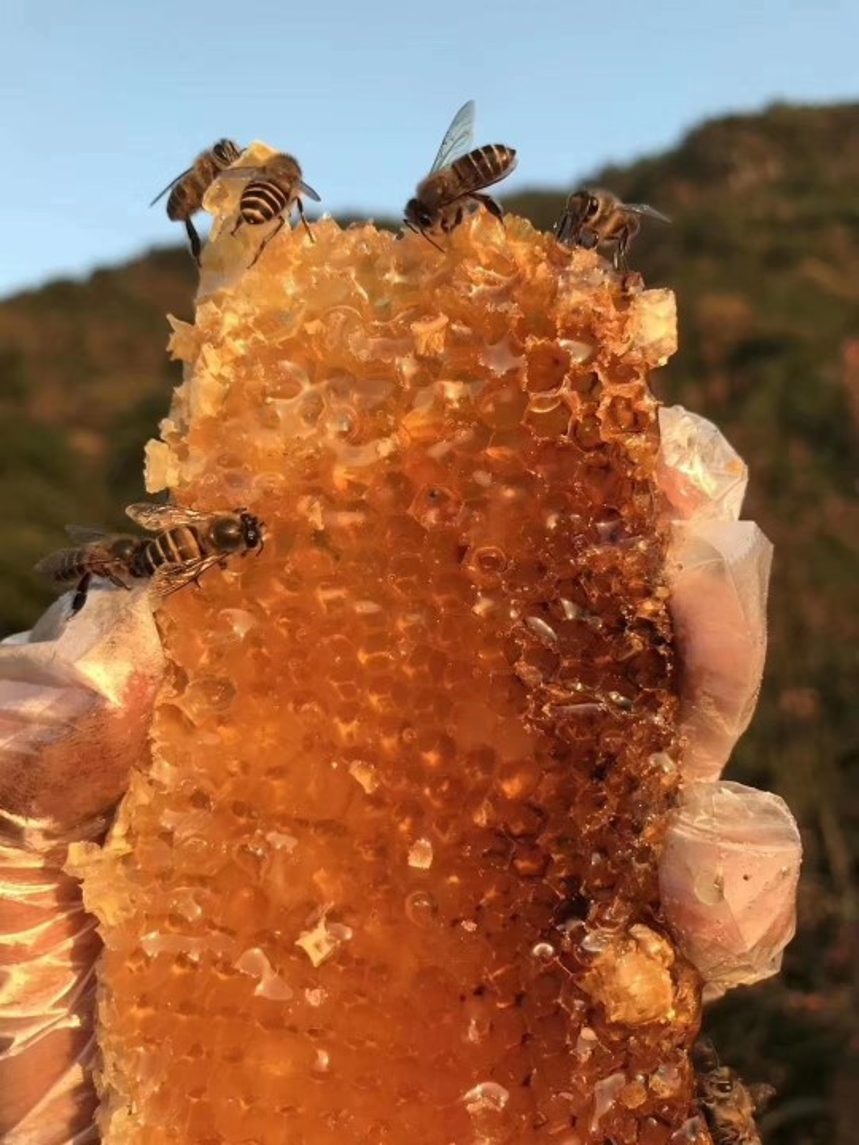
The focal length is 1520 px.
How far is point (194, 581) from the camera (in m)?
0.148
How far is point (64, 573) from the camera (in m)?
0.154
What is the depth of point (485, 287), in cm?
14.8
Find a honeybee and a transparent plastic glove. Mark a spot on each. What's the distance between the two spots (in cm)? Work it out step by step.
Honeybee: pixel (458, 178), depth ≈ 15.3 cm
Transparent plastic glove: pixel (718, 706), depth ≈ 15.5 cm
Gap in the image plane ≈ 6.0 cm
Depth gap = 15.5 − 15.3 = 0.2 cm
Total distance = √(gap in the image plane² + depth gap²) = √(6.0² + 0.2²) = 6.0 cm
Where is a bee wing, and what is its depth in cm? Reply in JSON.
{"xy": [163, 516], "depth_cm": 14.6}
